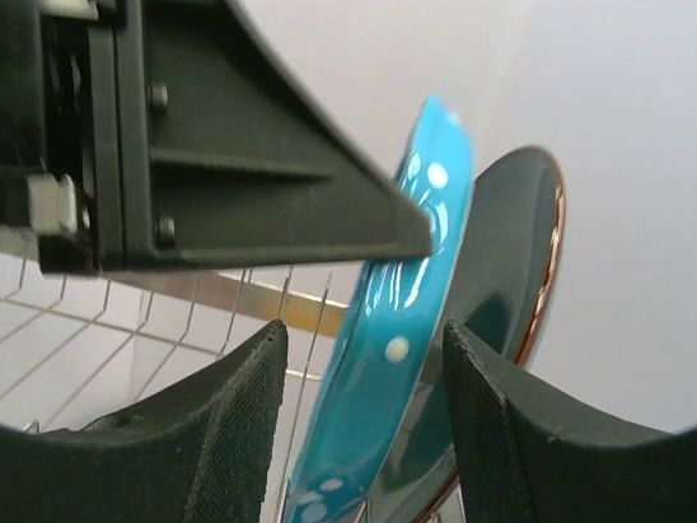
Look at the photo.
[INFO] the plate at x=391, y=317 left/right from fingers: Right by 0.3 inches.
